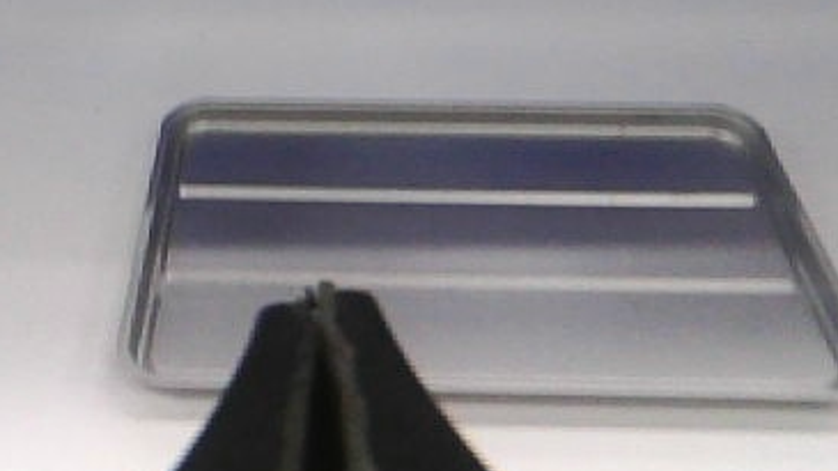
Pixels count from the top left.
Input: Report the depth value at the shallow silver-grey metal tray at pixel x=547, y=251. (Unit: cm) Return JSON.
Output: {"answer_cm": 40.0}
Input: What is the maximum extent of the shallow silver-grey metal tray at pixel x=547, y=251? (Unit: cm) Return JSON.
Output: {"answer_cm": 23.4}
